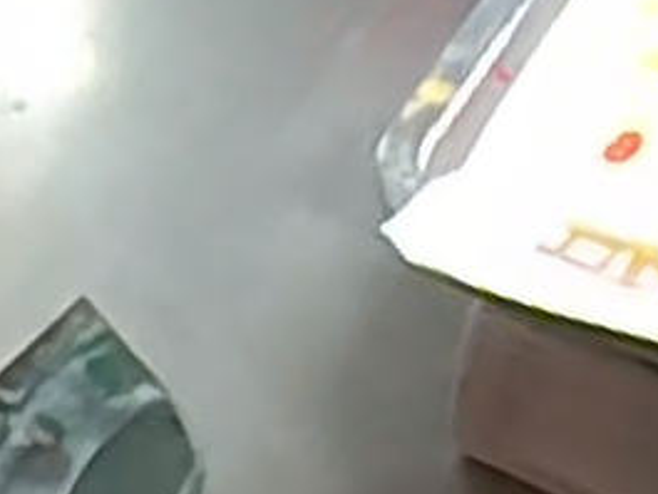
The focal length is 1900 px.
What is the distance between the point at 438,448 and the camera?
17.58 inches

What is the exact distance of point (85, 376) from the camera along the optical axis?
0.44 metres

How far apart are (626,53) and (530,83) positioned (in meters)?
0.03

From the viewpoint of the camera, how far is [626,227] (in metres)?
0.42

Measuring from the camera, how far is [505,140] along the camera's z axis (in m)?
0.43

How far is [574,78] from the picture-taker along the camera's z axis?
0.45 meters

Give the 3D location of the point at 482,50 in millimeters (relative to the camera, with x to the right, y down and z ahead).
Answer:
(34, -43, 433)

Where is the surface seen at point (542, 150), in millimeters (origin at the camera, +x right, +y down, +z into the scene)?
(46, -21, 427)

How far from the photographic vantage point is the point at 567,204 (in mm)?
418

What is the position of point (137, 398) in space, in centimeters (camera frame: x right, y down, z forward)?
(-4.4, 3.5, 43.5)

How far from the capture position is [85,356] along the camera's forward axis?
44.5 centimetres

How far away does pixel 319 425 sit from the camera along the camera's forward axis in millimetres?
448

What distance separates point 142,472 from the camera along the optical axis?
0.42 metres

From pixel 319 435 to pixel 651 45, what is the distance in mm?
120
